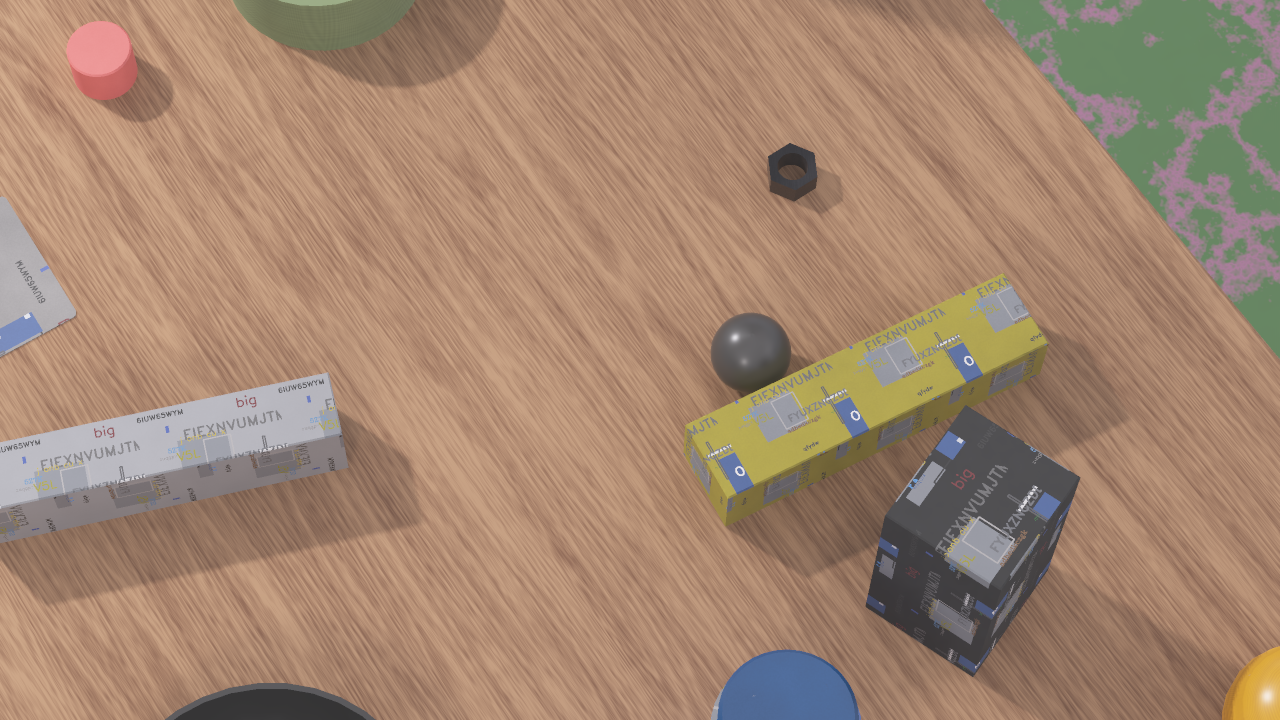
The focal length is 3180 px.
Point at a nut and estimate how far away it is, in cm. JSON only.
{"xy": [792, 158], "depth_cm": 174.8}
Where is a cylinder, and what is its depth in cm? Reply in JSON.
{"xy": [102, 60], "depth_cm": 174.6}
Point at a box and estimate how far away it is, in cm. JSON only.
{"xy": [969, 540], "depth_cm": 152.6}
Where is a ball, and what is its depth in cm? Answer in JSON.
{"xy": [750, 352], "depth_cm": 166.1}
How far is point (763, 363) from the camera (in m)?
1.66
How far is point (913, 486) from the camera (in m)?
1.54
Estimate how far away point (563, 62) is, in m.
1.78
